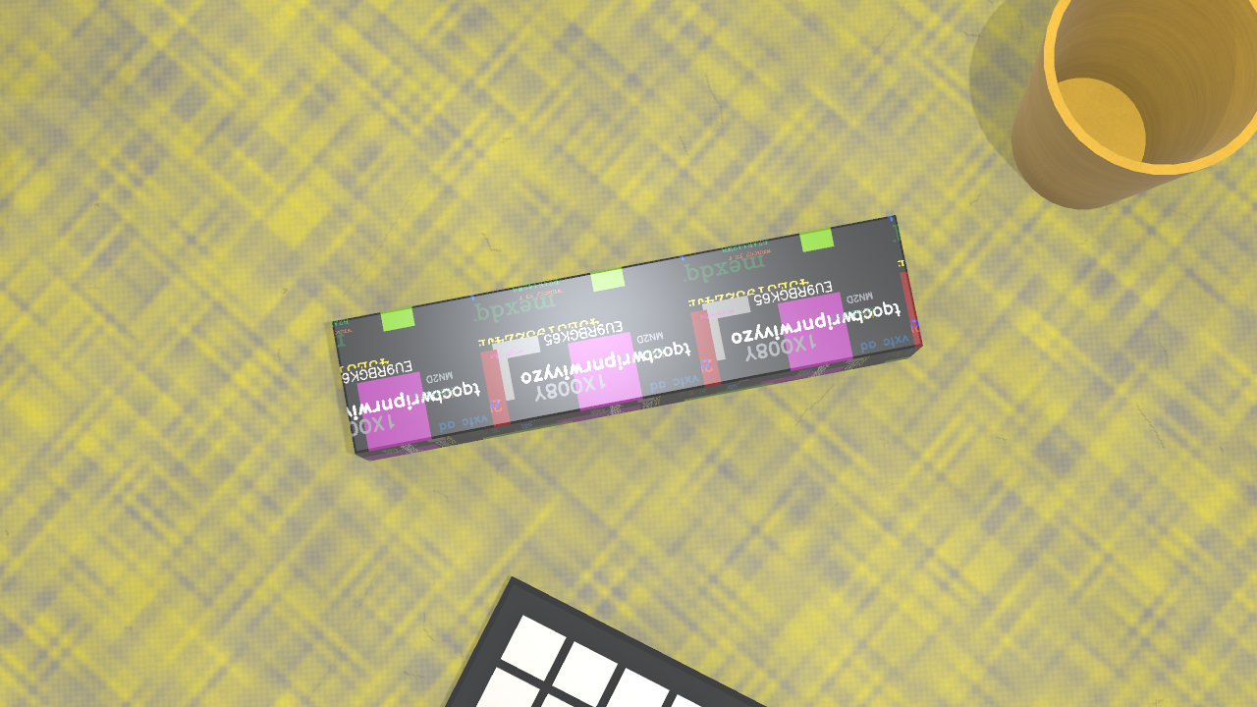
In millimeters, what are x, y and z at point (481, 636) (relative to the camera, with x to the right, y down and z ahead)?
(-49, 94, 703)

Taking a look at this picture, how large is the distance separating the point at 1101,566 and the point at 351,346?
10.31 inches

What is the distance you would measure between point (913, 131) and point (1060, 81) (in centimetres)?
5.3

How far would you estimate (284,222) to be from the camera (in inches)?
28.82

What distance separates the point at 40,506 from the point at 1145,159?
39.4cm

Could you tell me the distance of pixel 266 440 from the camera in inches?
28.48

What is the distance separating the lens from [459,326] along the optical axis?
688mm

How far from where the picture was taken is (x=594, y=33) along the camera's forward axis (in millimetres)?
739

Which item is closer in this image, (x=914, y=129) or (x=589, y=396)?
(x=589, y=396)

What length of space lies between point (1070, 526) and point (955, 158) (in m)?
0.13

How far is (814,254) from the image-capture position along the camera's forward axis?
691mm

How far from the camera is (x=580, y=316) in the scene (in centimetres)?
68.9

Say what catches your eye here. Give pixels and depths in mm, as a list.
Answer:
- cup (1135, 96): 727 mm

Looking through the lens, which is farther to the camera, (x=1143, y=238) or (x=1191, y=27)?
(x=1143, y=238)

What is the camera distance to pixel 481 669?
70.1 centimetres

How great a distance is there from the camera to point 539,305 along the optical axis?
2.261 feet

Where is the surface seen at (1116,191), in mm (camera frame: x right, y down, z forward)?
(154, -51, 671)
